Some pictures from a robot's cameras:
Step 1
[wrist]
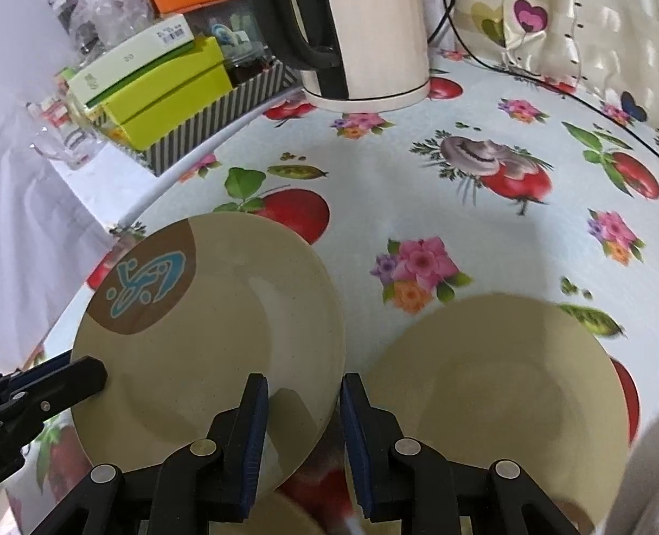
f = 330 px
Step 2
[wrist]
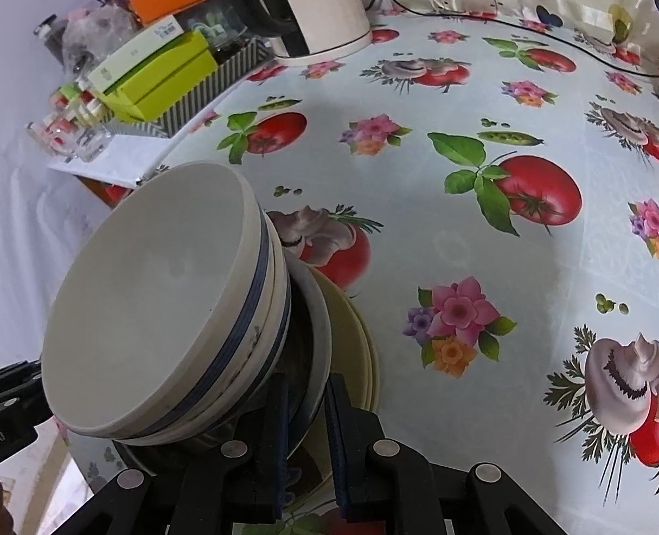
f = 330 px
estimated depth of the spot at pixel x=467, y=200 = 20.9 cm.
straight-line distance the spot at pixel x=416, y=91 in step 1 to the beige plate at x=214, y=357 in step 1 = 31.1 cm.
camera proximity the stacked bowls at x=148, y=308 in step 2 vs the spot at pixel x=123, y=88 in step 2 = The stacked bowls at x=148, y=308 in step 2.
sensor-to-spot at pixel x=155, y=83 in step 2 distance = 37.6 cm.
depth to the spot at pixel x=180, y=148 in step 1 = 32.9 cm.
